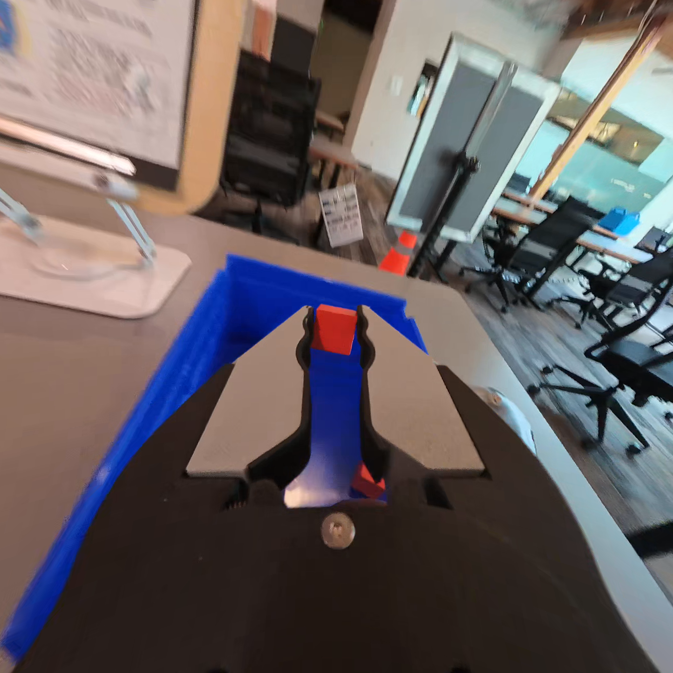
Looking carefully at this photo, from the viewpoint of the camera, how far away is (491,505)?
0.057 metres

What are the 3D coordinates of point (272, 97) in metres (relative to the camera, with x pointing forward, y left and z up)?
(1.421, 0.324, 1.200)

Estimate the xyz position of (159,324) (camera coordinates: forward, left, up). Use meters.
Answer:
(0.331, 0.207, 0.014)

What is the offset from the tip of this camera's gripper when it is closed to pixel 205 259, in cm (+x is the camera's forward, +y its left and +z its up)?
(30.2, 21.0, 10.9)

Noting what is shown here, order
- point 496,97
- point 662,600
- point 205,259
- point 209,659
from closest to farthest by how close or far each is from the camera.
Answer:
point 209,659 → point 662,600 → point 205,259 → point 496,97

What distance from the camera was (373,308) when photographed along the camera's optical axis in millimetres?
347

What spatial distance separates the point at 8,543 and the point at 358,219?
7.867 ft

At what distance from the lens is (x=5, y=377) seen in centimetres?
23.8

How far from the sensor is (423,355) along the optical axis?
0.325ft

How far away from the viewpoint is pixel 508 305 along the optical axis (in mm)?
2664

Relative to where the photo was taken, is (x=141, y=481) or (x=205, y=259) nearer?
(x=141, y=481)

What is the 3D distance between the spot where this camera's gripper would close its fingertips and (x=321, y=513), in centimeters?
11.1

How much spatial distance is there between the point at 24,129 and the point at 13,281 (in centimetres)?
17.0

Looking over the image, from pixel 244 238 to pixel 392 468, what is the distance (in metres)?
0.560

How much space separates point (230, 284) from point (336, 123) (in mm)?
3938

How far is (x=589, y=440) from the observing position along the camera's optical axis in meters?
1.633

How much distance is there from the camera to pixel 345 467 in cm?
27.2

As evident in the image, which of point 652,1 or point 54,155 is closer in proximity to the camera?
point 54,155

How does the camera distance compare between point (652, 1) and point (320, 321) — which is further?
point (652, 1)

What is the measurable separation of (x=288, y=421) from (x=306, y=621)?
4.0 cm

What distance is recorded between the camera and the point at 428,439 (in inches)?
2.76

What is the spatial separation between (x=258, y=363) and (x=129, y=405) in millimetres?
231

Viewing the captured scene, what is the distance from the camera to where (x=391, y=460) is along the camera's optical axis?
68 mm

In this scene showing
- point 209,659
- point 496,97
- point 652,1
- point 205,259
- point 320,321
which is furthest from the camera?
point 652,1

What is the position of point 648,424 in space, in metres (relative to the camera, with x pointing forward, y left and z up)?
(2.004, -2.216, -0.626)

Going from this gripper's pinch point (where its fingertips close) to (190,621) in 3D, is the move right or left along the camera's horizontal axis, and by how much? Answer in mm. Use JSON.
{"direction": "left", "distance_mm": 20}

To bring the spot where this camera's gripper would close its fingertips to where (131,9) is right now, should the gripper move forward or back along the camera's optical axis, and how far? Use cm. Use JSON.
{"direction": "forward", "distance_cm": 5.6}
